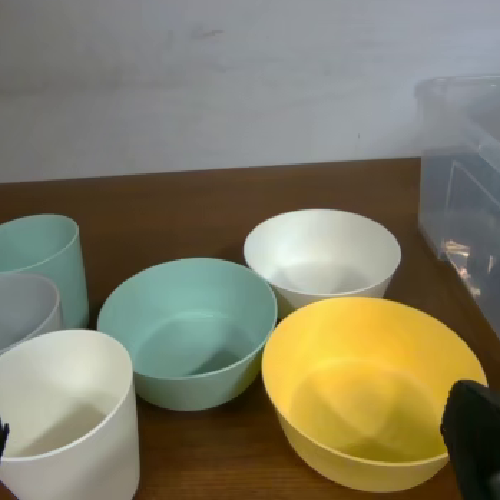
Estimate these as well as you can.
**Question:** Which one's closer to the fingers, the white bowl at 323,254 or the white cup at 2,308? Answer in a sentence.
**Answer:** The white cup sits closer.

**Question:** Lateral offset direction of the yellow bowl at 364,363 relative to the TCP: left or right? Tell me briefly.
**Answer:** Right, as far as I can tell.

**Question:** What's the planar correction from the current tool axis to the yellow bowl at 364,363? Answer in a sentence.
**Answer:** Go 0.093 metres right and 0.139 metres down.

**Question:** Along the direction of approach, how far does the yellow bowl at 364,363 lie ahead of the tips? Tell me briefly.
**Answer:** Something like 0.176 metres.

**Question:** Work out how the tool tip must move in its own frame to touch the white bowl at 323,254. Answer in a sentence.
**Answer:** Go 0.085 metres right, 0.120 metres down and 0.299 metres forward.

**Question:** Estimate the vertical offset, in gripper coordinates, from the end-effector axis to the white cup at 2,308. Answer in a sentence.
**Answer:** In the gripper frame, the vertical correction needed to align with the white cup at 2,308 is 0.097 metres down.

